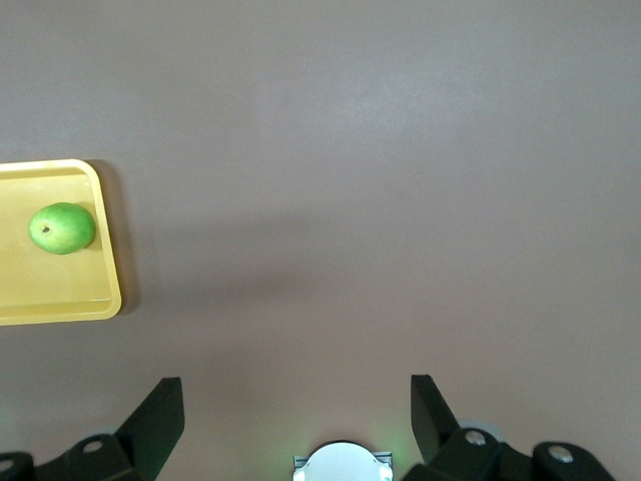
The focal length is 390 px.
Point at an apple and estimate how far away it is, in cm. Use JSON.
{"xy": [61, 229], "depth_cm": 57.7}
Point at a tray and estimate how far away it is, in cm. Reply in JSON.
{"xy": [59, 301], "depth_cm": 67.0}
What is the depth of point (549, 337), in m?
0.673
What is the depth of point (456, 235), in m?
0.635
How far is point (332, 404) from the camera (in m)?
0.710
